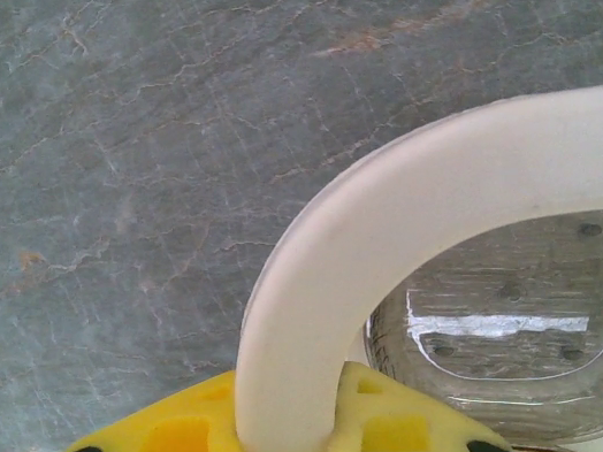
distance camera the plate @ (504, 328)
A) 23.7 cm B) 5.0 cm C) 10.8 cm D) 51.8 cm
A
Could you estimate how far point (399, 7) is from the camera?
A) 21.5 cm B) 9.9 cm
A
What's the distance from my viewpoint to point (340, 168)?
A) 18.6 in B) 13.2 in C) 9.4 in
C
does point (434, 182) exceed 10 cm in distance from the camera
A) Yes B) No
B
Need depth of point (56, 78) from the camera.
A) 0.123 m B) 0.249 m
B
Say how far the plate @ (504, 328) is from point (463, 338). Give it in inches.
0.8 in
